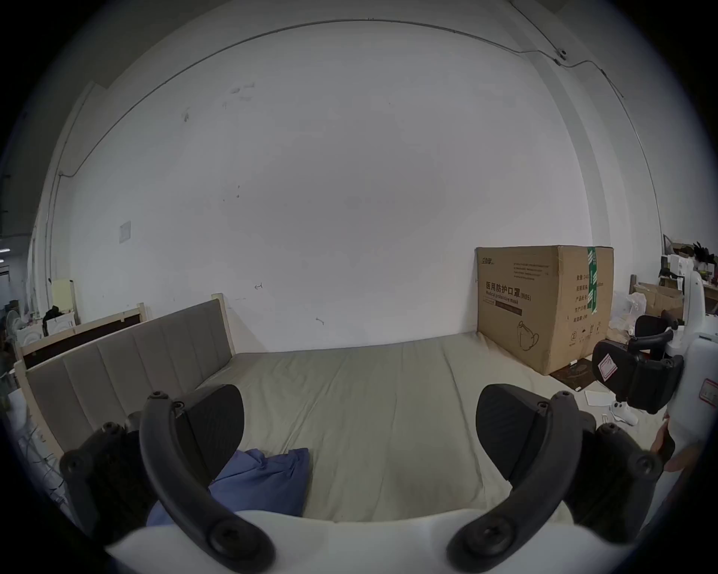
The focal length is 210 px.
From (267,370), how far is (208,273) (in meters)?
0.715

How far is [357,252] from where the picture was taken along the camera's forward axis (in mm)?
1112

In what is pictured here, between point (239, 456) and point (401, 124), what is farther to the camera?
point (401, 124)

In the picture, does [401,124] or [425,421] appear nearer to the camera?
[425,421]

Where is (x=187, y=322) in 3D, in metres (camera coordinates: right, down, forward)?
(-0.804, 0.160, 0.775)

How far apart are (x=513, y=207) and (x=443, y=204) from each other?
51.7 centimetres

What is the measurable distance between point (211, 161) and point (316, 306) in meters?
1.189

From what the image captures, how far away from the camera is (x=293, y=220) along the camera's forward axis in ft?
3.543

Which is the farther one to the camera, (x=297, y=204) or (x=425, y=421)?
(x=297, y=204)

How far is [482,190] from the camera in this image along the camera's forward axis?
106.4cm

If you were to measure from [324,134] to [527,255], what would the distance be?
3.969 ft

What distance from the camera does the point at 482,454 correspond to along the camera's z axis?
0.355 metres

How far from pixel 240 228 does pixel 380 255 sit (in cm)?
81.2

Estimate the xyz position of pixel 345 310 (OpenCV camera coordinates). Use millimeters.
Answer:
(-75, 123, 1150)

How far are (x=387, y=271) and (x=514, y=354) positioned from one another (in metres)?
0.777

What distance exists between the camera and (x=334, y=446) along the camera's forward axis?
0.469m

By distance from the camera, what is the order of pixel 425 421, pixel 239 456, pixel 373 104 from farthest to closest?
1. pixel 373 104
2. pixel 425 421
3. pixel 239 456

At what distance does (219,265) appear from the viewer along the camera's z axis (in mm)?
1099

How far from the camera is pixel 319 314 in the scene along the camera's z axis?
45.30 inches

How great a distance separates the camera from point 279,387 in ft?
2.560

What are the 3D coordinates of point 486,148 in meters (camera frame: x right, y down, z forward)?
(0.819, -0.898, 1.018)

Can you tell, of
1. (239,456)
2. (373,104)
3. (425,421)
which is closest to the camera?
(239,456)

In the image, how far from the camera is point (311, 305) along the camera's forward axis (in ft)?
3.751
